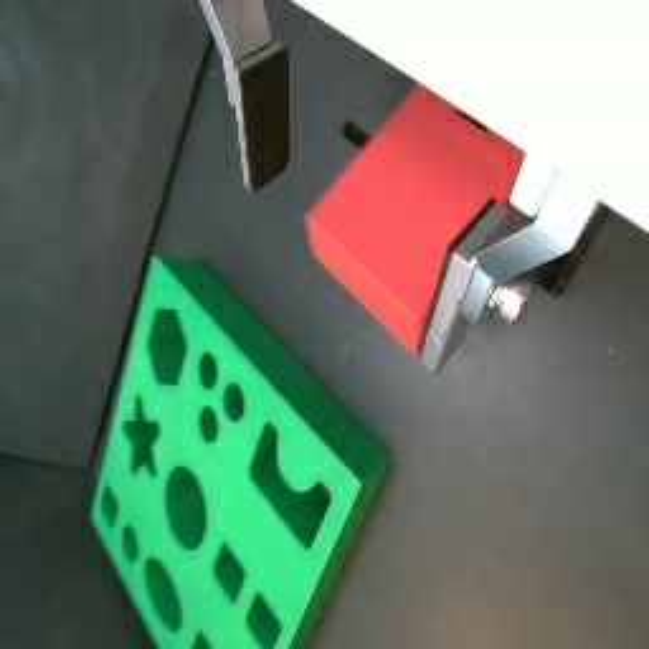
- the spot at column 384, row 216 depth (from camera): 6.7 inches
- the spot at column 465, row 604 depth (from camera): 10.1 inches
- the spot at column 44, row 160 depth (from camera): 14.5 inches
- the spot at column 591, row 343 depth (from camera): 8.5 inches
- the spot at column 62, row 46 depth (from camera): 13.4 inches
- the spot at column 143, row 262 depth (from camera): 16.6 inches
